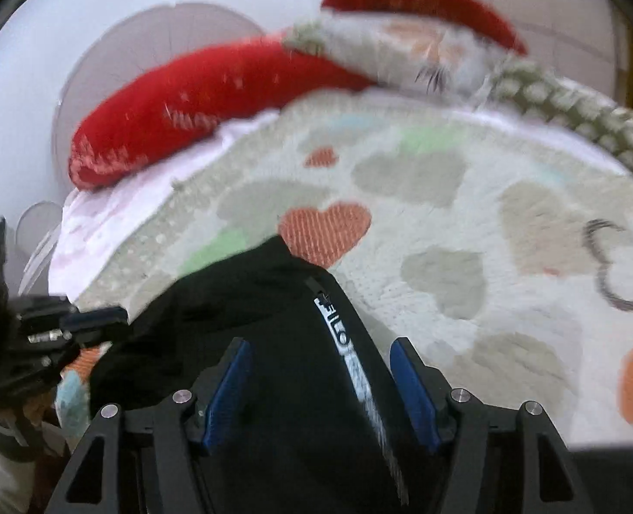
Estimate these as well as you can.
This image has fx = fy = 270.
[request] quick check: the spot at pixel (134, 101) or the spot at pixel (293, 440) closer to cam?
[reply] spot at pixel (293, 440)
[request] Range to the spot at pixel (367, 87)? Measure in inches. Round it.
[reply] 20
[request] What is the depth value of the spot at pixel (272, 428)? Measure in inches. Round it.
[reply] 5
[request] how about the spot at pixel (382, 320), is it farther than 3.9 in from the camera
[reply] yes
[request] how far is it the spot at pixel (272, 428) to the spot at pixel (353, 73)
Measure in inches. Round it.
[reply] 24
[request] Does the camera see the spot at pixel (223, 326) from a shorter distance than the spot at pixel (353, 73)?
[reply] yes
